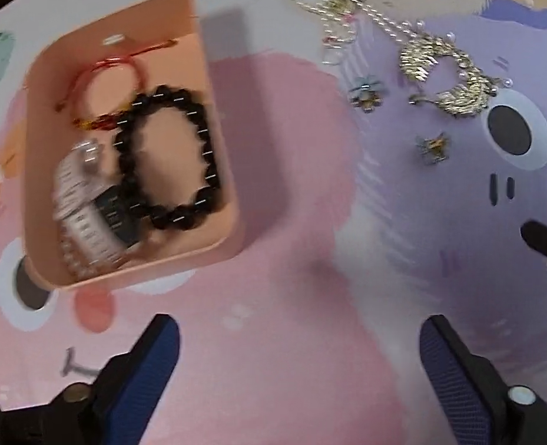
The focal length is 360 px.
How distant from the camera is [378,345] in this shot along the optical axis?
194 mm

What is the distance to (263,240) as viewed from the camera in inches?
8.31

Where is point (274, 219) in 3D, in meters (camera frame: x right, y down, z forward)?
(0.000, -0.002, 0.213)

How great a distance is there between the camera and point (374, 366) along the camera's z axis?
7.53 inches

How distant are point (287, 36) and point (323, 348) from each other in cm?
21.3

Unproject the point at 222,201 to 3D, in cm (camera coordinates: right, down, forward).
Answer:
(-3.1, -1.3, 21.6)

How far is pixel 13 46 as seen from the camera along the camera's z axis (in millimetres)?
270

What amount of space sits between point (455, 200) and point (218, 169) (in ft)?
0.486

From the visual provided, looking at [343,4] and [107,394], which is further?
[343,4]

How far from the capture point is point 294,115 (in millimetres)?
227

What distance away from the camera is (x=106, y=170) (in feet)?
0.742

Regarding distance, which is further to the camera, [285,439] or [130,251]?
[130,251]

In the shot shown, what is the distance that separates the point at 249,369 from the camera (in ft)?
0.642

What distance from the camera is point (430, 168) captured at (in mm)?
213

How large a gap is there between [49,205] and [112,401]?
6.81 inches

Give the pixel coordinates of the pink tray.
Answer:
[214, 156]

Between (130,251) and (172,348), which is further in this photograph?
(130,251)

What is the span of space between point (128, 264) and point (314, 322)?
118mm
